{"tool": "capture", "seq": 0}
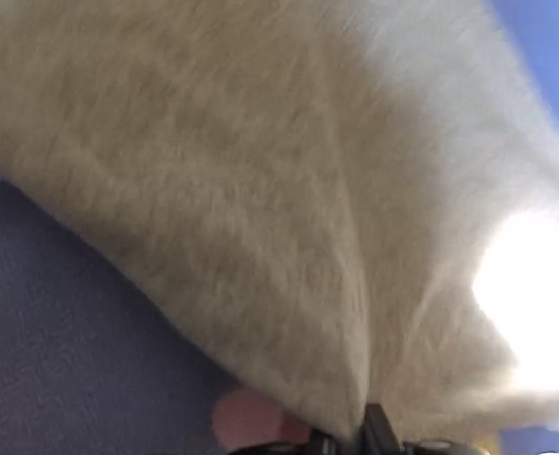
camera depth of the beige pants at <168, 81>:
14.7 centimeters
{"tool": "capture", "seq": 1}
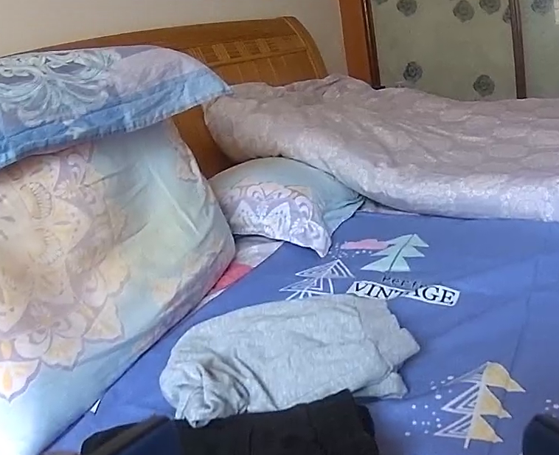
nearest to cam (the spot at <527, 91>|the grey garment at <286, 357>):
the grey garment at <286, 357>
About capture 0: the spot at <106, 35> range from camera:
14.0 centimeters
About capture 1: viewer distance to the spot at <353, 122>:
135.1 centimeters
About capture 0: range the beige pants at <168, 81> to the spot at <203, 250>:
4.8 centimeters
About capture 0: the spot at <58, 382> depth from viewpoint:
12.8 centimeters
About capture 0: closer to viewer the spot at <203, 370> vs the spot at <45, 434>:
the spot at <45, 434>
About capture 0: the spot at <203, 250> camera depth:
14.0 centimeters
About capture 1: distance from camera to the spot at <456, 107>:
155.5 centimeters
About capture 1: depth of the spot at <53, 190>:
67.0 centimeters
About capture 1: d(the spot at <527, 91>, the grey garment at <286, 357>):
192.7 centimeters
